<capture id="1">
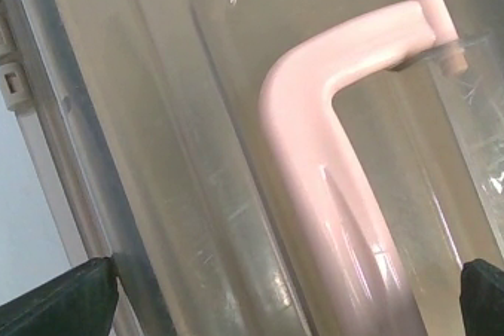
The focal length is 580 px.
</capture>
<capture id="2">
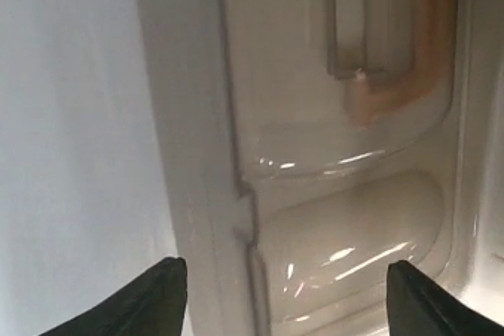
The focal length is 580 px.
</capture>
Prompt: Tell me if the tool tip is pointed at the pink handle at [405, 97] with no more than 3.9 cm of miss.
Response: no

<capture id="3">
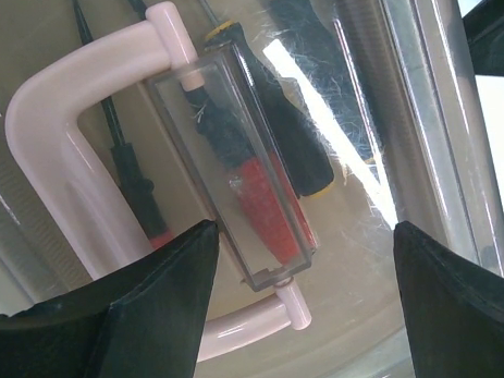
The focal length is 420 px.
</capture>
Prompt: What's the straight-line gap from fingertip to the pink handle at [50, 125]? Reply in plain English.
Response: Roughly 9.4 cm.

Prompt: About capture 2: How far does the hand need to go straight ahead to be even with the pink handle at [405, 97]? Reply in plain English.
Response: Close to 14.0 cm.

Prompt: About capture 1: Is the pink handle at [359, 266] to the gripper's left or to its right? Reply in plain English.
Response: My answer: right.

